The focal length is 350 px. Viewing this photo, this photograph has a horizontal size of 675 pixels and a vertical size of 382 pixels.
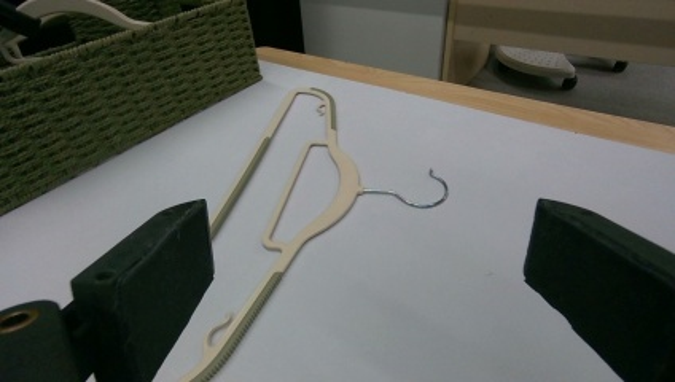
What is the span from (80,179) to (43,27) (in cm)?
30.9

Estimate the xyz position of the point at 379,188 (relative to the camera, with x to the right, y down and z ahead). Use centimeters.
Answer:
(4.0, -0.2, 32.6)

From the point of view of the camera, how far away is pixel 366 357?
21.0 centimetres

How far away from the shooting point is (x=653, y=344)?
62 mm

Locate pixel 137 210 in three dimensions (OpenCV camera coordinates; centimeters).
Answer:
(-19.3, 2.0, 33.4)

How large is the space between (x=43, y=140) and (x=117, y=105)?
0.079 meters

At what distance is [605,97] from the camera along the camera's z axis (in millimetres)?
1565

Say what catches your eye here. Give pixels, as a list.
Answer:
- table hanger [319, 171]

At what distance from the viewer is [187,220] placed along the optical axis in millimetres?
78

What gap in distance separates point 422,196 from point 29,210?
1.283 feet

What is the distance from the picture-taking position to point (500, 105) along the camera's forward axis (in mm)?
458

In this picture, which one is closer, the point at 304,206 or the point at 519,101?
the point at 304,206

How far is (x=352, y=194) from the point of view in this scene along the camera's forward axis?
32.1 centimetres

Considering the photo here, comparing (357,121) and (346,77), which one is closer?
(357,121)

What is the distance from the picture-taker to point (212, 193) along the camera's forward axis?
34.2 cm

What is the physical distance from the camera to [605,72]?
1.741 metres

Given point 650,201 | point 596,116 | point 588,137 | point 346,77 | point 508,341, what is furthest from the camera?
point 346,77

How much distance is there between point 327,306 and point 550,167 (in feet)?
0.809
